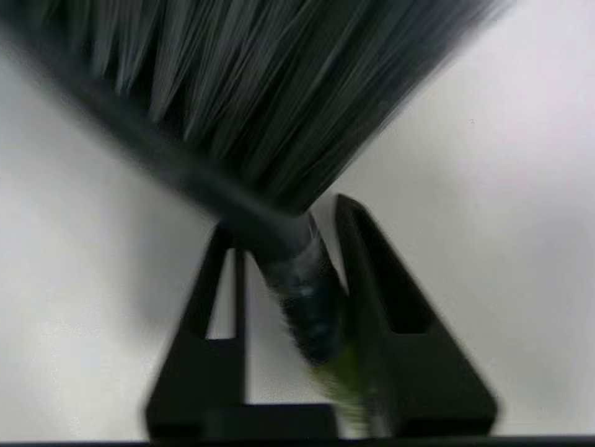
Q: Is the brush at 297,279 out past 0.2 metres from the camera?
A: no
Q: Is point 559,395 out past 0.08 metres from the camera?
A: yes
Q: Is point 567,243 out past 0.3 metres from the camera?
A: no
Q: Is point 411,131 out past 0.21 metres from the camera?
A: no
Q: Is point 559,54 out past 0.1 metres from the camera?
A: yes
Q: Is point 491,81 out past 0.33 metres from the camera?
A: no
